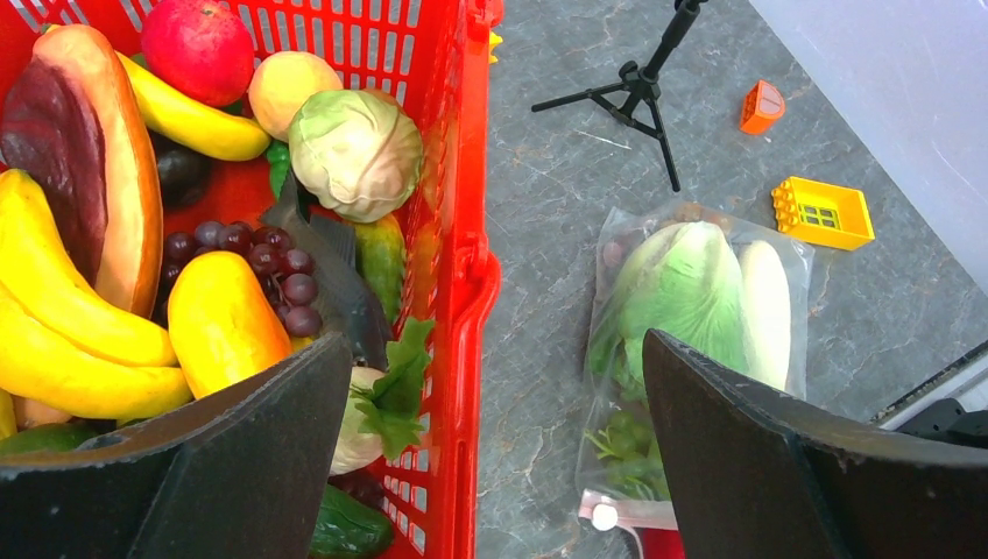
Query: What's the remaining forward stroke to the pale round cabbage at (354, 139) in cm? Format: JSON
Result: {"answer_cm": 20.6}
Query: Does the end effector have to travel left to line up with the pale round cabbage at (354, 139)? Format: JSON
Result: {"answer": true}
